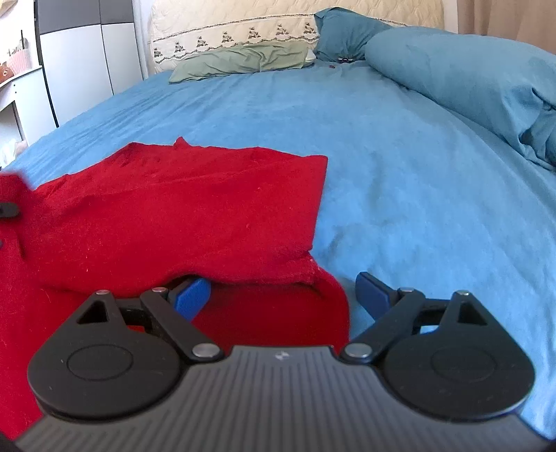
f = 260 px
**Question:** Length of the straight line joining the spot at (477,263) and the spot at (370,10)? I need it in mm.
**Answer:** 1421 mm

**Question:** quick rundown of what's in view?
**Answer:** A red piece of fabric or clothing is partly folded on a blue-covered bed, with the black gripper fingers in the foreground. Bunched blue bedding lies on the right, and a greenish pillow sits near a cream headboard at the back.

**Question:** For this image, is the blue bedsheet at (400,167) less than 360 mm away from the camera? (yes/no)
**Answer:** Yes

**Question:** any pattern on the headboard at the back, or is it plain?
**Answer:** It's cream with dark, lace-like decorative bands.

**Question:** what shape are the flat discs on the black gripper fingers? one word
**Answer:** Round

**Question:** How much more remote from the camera is the sage-green pillow at (240,57) than the rolled blue duvet at (462,70)? I need it in mm.
**Answer:** 576 mm

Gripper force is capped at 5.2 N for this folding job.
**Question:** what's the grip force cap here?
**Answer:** 5.2 N

**Question:** Tell me how far it is between the rolled blue duvet at (462,70) and the blue bedsheet at (400,167). I need it in mm.
**Answer:** 303 mm

